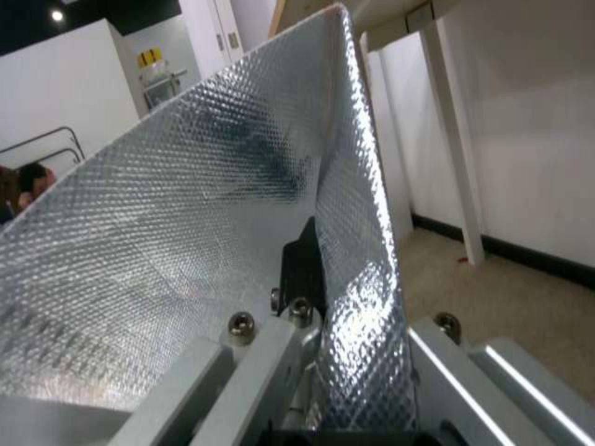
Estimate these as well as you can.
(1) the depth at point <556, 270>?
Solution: 88.5 cm
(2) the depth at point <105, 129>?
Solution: 321.8 cm
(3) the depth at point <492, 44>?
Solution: 87.5 cm
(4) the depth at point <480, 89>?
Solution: 96.1 cm
